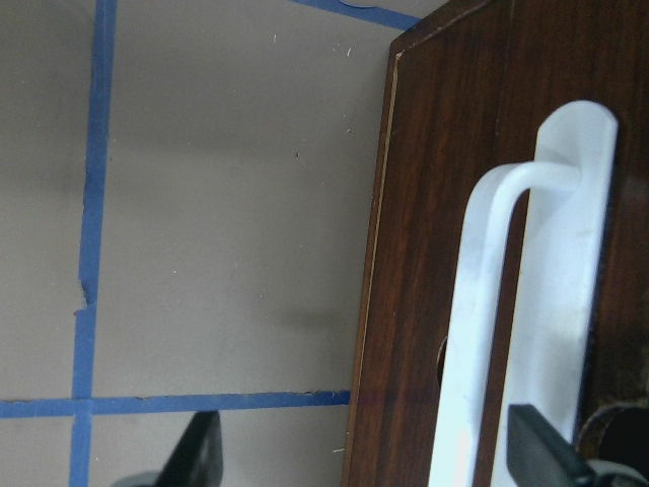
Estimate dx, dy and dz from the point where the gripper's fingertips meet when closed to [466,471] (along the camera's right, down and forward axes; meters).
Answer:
(0.031, 0.010, -0.018)

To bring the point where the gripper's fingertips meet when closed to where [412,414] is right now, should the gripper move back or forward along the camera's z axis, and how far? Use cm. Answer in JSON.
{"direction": "forward", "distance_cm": 7.7}

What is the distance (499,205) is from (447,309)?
89 mm

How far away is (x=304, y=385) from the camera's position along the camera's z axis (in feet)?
0.985

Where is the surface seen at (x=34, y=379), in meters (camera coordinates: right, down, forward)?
(-0.158, 0.074, 0.249)

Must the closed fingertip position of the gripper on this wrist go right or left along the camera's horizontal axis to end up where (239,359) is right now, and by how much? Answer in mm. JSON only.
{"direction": "left", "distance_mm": 66}

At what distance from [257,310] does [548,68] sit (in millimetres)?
199

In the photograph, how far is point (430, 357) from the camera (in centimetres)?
22.5

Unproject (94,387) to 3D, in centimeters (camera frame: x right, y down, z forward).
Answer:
(-13.0, 8.1, 25.9)

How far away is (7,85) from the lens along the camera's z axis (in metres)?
0.231

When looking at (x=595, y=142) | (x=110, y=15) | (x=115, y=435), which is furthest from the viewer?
(x=115, y=435)

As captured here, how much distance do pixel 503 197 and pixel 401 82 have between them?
0.529ft

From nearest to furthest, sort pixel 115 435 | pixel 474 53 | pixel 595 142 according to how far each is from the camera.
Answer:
pixel 595 142 < pixel 474 53 < pixel 115 435

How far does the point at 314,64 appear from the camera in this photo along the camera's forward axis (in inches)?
11.05

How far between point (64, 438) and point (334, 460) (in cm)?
16.4

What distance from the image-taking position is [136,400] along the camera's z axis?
0.876 ft

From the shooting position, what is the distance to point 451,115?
0.223m

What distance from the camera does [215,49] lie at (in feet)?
0.858

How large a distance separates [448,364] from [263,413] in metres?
0.181

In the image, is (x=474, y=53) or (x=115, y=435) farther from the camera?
(x=115, y=435)

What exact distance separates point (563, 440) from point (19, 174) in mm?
261

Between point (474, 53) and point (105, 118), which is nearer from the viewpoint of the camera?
point (474, 53)

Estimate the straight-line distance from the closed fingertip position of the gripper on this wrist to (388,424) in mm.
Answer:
109

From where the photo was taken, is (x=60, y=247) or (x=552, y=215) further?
(x=60, y=247)

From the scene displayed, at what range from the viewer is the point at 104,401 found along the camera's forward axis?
0.858 ft

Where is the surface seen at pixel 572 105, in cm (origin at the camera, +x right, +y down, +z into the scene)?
(7.6, -4.3, 14.8)

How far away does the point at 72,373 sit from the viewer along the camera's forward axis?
25.5 centimetres
